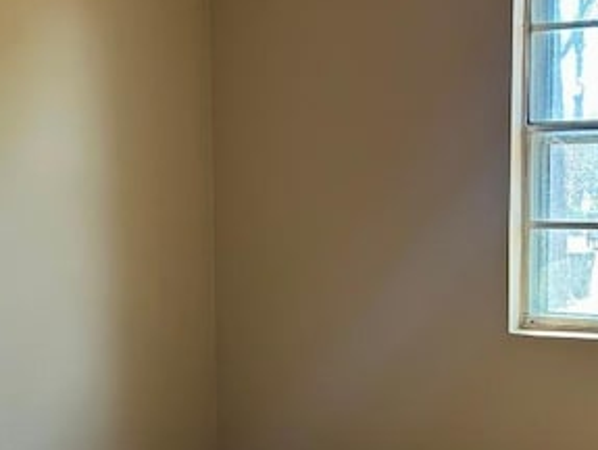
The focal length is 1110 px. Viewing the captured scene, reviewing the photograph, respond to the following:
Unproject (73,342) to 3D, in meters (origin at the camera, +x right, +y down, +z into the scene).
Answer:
(-0.70, 0.37, 3.55)

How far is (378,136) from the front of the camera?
3784 millimetres

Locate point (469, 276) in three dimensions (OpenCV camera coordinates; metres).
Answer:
(0.56, 0.17, 3.61)

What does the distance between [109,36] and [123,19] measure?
9 cm

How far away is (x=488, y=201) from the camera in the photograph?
11.7 ft

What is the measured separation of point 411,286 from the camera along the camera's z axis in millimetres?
3730

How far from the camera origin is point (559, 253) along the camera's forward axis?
11.6ft

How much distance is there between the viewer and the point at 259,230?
4.05 metres

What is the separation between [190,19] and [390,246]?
109 cm

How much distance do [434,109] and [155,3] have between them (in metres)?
1.02

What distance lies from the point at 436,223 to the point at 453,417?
648mm

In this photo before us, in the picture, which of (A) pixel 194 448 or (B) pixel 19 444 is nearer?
(B) pixel 19 444

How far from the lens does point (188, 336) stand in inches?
159

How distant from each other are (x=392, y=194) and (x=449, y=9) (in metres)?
0.63

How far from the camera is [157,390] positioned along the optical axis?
3.90 m

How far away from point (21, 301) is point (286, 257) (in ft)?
3.30

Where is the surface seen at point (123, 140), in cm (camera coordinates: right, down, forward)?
(-57, -27, 374)

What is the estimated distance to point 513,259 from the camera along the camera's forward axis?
139 inches

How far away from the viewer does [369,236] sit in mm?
3806
